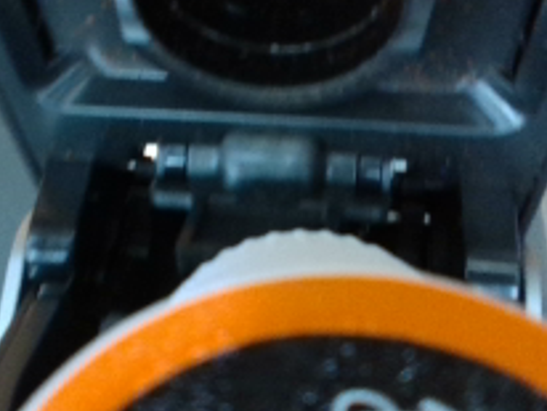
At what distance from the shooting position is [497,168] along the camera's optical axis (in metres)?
0.18

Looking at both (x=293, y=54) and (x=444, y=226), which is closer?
(x=293, y=54)

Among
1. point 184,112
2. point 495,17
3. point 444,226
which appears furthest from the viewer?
point 444,226

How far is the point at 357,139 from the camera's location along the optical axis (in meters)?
0.17

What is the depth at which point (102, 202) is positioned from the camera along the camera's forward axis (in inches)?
7.56

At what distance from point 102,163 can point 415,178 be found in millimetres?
72

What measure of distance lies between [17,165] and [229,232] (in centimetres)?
39.4

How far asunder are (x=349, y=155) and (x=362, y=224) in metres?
0.02

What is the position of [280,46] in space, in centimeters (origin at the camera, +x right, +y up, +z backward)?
(0.1, 3.2, -16.2)

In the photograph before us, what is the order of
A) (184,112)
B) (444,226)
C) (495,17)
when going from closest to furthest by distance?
1. (495,17)
2. (184,112)
3. (444,226)

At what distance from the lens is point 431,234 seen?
0.642ft

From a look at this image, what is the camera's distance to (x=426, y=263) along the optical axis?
0.20m

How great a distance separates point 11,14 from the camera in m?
0.15

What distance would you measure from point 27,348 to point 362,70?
3.32 inches

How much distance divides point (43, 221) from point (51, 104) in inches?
1.09

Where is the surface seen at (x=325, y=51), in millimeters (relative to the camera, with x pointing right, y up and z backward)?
(10, 30, -159)

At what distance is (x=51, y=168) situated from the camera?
0.19m

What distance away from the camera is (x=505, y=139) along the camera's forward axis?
0.17 metres

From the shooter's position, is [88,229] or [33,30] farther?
[88,229]

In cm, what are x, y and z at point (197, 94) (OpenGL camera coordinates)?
(-1.6, 2.4, -17.0)

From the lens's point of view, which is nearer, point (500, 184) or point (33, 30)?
point (33, 30)

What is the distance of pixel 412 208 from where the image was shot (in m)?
0.20
